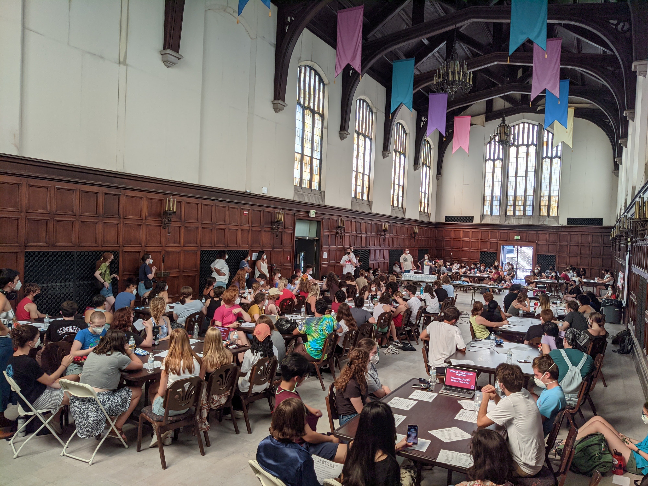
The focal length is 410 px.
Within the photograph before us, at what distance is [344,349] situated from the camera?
277 inches

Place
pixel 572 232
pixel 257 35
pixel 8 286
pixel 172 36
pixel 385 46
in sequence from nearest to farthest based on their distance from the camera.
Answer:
pixel 8 286, pixel 172 36, pixel 257 35, pixel 385 46, pixel 572 232

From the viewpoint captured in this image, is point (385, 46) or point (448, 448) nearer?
point (448, 448)

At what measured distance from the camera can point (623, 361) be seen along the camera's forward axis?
9031 mm

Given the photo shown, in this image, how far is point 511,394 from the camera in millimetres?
3279

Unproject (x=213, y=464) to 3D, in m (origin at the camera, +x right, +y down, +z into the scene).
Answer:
(-1.12, 2.26, 4.17)

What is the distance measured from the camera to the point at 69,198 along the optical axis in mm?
7988

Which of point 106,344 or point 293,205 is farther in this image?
point 293,205

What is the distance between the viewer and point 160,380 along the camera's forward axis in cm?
420

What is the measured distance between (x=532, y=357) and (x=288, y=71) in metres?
11.6

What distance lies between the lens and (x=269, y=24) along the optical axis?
502 inches

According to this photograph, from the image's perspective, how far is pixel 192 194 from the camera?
10656mm

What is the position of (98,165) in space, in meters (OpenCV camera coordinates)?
(-4.66, -1.60, 8.44)

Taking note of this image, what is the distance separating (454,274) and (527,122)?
1325 centimetres

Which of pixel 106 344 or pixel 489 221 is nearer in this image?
pixel 106 344

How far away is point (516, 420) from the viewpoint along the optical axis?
126 inches

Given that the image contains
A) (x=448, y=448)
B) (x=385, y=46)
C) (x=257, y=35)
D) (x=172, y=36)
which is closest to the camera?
(x=448, y=448)

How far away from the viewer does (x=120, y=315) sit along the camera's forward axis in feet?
16.3

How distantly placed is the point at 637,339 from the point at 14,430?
10881mm

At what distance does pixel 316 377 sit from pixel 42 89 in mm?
7177

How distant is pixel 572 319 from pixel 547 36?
13.9 m

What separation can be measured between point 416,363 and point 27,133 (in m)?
8.39

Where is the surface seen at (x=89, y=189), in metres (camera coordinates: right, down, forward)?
(-4.77, -1.09, 8.31)
